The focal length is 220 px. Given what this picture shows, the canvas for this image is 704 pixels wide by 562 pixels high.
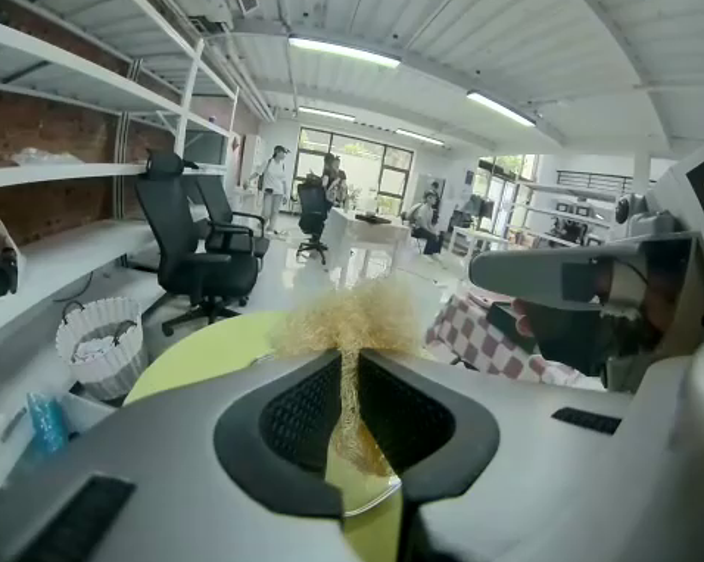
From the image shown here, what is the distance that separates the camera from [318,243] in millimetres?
3210

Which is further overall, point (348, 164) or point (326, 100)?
point (348, 164)

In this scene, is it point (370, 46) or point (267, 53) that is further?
point (267, 53)

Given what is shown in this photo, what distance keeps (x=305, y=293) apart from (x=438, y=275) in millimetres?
2140

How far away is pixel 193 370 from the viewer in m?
0.335

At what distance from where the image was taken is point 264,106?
3.530m

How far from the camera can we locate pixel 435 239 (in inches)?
156.29

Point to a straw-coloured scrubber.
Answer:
(348, 321)

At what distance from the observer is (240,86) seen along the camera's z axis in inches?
98.52

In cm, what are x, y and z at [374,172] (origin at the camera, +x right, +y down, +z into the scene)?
(53.9, -246.2, 468.6)

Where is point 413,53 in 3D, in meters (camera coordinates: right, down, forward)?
(0.769, -2.659, 1.771)

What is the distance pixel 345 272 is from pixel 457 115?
12.913 ft

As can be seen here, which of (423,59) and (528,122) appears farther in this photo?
(528,122)

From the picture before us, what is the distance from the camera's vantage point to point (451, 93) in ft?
8.447

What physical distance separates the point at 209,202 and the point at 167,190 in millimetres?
498

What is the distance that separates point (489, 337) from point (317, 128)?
5.145 metres

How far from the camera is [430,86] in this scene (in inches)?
99.34

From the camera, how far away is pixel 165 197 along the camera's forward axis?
3.219 ft
